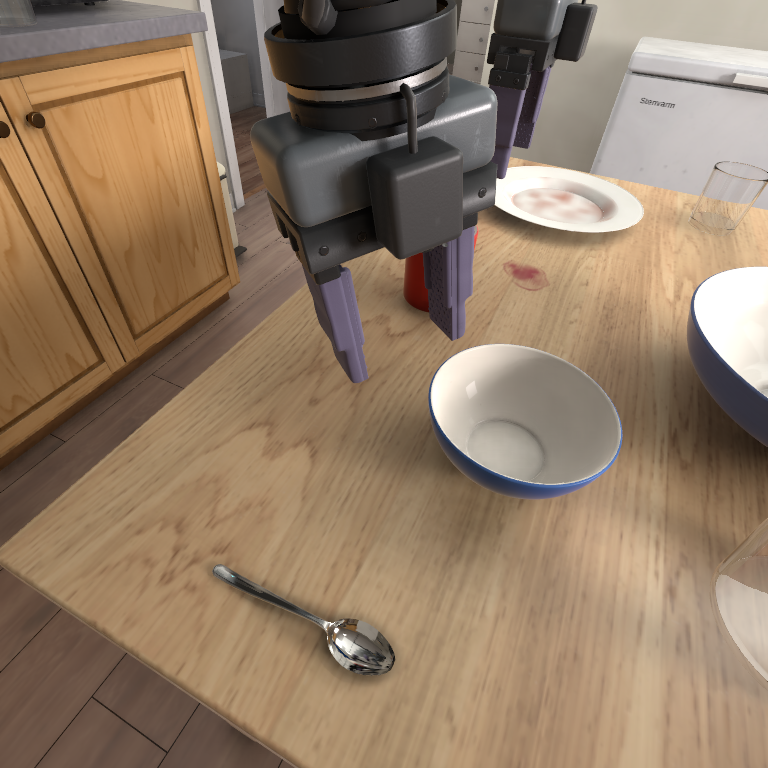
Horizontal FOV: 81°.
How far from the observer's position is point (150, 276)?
4.354 ft

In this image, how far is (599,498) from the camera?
0.377 m

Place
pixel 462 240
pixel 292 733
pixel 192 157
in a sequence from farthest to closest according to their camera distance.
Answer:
pixel 192 157 → pixel 292 733 → pixel 462 240

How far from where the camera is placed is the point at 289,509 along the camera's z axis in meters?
0.355

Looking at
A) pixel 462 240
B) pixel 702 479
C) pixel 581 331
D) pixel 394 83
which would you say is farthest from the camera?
pixel 581 331

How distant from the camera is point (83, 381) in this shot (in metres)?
1.243

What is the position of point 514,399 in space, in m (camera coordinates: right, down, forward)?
(0.122, 0.015, 0.421)

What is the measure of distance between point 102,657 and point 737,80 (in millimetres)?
2380

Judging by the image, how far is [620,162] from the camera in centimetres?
177.6

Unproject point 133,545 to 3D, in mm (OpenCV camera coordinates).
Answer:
(-183, 118, 328)

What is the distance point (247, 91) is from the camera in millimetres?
3672

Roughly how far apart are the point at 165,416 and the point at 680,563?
44.5 cm

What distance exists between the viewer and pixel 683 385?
1.581 ft

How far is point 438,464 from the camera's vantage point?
0.393m

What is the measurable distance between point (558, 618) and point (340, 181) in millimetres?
306

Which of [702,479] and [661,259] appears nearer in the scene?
[702,479]

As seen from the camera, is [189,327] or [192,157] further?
[189,327]

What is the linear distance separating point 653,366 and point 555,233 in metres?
0.314

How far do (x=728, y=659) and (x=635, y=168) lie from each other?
6.392ft

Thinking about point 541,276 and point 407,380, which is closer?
point 407,380

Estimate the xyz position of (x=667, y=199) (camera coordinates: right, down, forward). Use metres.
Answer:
(0.534, -0.348, 0.848)

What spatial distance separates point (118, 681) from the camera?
0.893 metres

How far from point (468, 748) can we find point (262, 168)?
1.052ft
